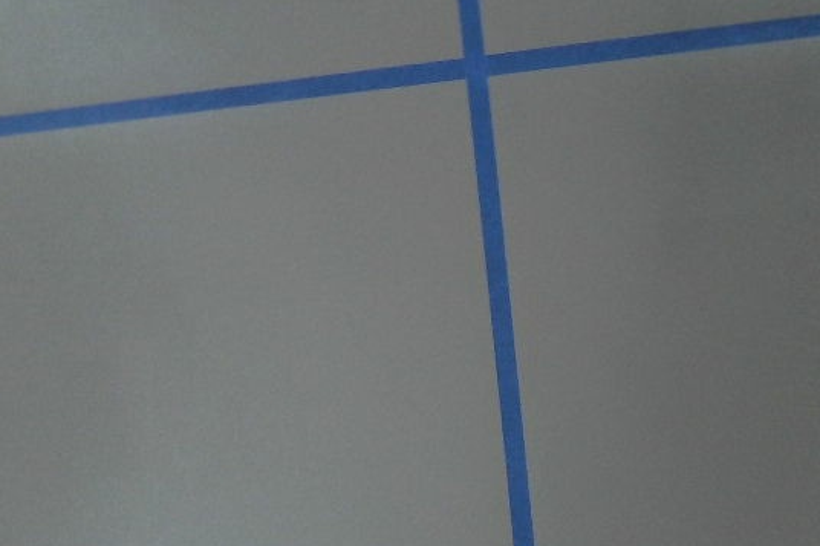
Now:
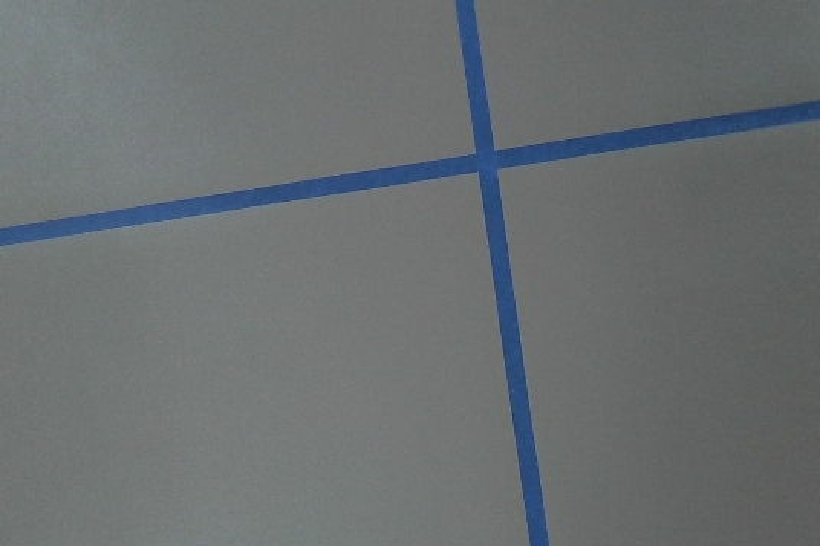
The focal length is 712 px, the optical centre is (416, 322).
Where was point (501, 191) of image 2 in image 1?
[489, 101]
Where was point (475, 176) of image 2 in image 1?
[462, 83]
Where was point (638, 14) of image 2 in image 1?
out of view
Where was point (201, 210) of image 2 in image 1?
[160, 113]
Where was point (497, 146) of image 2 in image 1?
[487, 50]
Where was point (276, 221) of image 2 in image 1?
[242, 127]
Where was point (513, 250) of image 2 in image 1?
[501, 166]
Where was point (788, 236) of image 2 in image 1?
[802, 160]
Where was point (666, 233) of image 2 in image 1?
[669, 152]
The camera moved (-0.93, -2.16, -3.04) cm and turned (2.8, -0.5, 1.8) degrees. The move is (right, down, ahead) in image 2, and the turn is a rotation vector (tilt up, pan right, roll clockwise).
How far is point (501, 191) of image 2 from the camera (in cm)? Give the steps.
Same point in image 1: (489, 101)
Lens distortion: small
With the camera's turn undone = (489, 101) rotated by (-2.8, 0.5, -1.8) degrees = (488, 136)
Parallax in y = 136 - 191 = -55 px
Pixels from centre = 136 - 322 = -186 px
Depth = (focal length · move down - pixels from centre · move ahead) / parallax = (712 · (-2.16) - (-186) · (-3.04)) / (-55) = (-1537.92 - 565.44) / (-55) = -2103.36 / (-55) = 38.2 cm
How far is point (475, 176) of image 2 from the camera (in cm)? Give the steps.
Same point in image 1: (462, 83)
Lens distortion: small
With the camera's turn undone = (462, 83) rotated by (-2.8, 0.5, -1.8) degrees = (461, 120)
Parallax in y = 120 - 176 = -56 px
Pixels from centre = 120 - 322 = -202 px
Depth = (focal length · move down - pixels from centre · move ahead) / parallax = (712 · (-2.16) - (-202) · (-3.04)) / (-56) = (-1537.92 - 614.08) / (-56) = -2152 / (-56) = 38.4 cm
